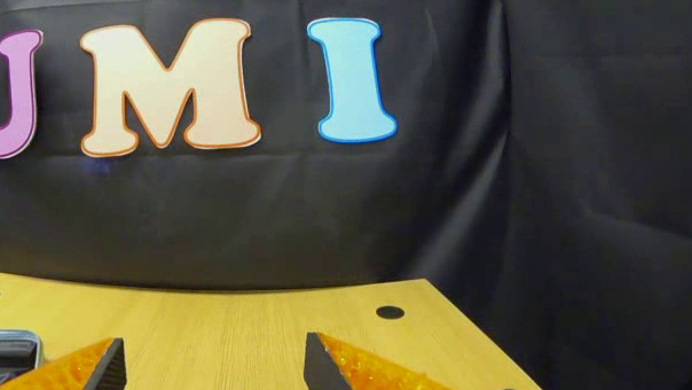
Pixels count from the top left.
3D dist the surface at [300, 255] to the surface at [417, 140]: 41 cm
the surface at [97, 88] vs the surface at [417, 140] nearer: the surface at [97, 88]
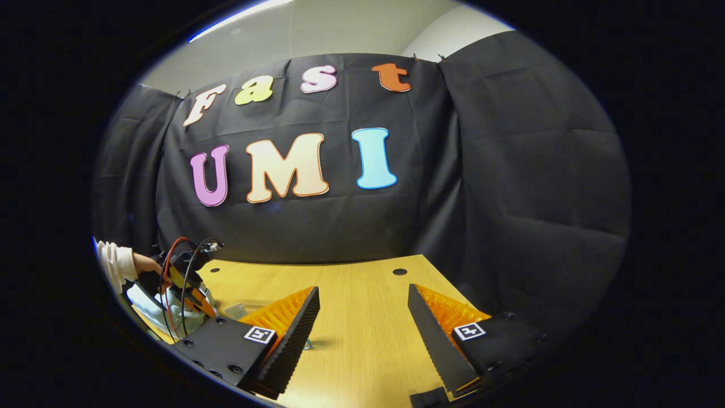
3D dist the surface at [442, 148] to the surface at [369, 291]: 86 cm
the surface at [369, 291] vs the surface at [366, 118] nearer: the surface at [369, 291]
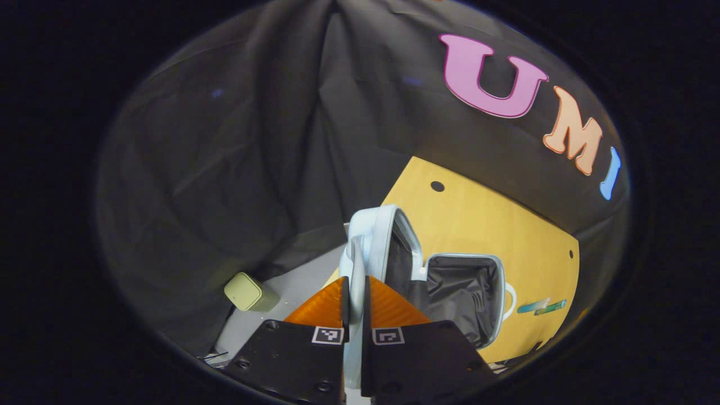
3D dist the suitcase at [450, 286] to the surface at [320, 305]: 32 cm
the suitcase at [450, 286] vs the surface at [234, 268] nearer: the suitcase at [450, 286]
